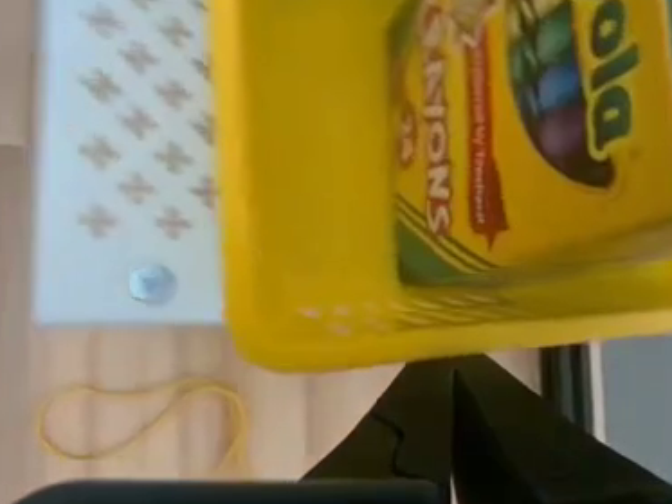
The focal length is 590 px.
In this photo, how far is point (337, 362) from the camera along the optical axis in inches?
3.57

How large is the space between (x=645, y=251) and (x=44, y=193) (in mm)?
124

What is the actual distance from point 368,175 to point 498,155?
55mm

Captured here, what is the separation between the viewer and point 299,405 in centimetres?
27.9

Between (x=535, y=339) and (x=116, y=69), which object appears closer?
(x=535, y=339)

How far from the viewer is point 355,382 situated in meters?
0.287

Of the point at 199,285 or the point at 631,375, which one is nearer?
the point at 199,285

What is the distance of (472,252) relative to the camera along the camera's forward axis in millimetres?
109

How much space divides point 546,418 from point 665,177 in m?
0.033

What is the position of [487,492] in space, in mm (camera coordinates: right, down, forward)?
(19, 30, 70)

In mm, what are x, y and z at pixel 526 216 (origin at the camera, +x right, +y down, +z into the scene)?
(31, -6, 92)

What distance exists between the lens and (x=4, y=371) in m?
0.254

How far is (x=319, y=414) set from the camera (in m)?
0.281

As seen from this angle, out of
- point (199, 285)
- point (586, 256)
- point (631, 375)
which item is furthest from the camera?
point (631, 375)

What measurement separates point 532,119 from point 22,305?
0.781 feet

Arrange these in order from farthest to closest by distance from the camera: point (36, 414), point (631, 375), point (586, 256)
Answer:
point (631, 375), point (36, 414), point (586, 256)

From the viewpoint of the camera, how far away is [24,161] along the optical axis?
266 mm

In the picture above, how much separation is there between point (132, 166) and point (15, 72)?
0.550 ft

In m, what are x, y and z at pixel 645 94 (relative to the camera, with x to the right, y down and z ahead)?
(0.038, -0.019, 0.067)

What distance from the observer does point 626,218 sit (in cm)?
7.1

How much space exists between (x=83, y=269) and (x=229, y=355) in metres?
0.145

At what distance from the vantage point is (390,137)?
151mm

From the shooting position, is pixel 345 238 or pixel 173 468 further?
pixel 173 468
